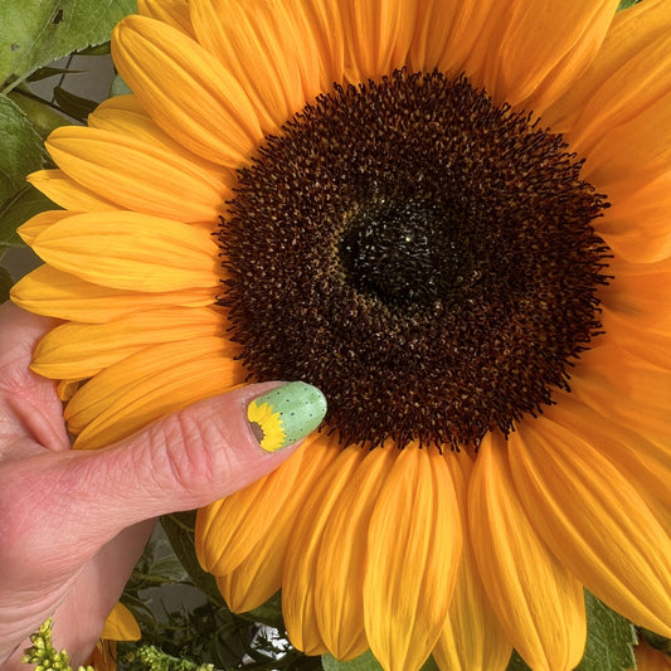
Judge whether the spot at (543, 184) lies more than 100 millimetres away from the camera. (Y/N)
Y
What's the depth of the yellow sunflower petal located at (310, 557) in this frame? Use millimetres. Roughly is fine.
263 millimetres
Looking at this photo, what's the depth of the dark brown flower center? Use millimetres. Roughly is fine.
277 millimetres
camera to the spot at (252, 268) distance pls
Use millimetres. Roughly is fine.
279 millimetres
